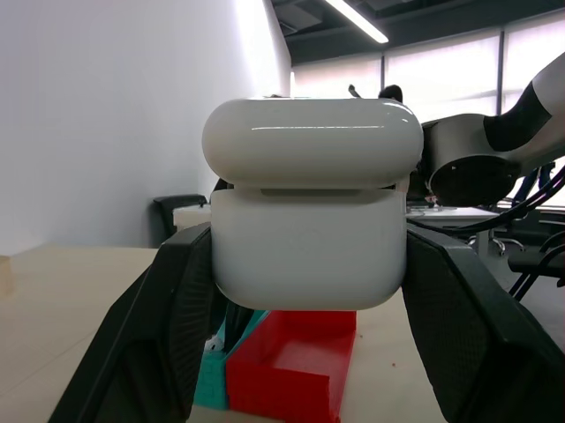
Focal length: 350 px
- the point at (238,247) depth estimate: 86mm.
- viewer distance to the point at (432,373): 75mm.
- the point at (222,221) to the point at (459,159) straight line: 269mm.
- the point at (222,221) depth: 87mm.
- camera-to-point at (387,154) distance: 75mm.
- measured distance the point at (481,147) to the point at (224,389): 288mm.
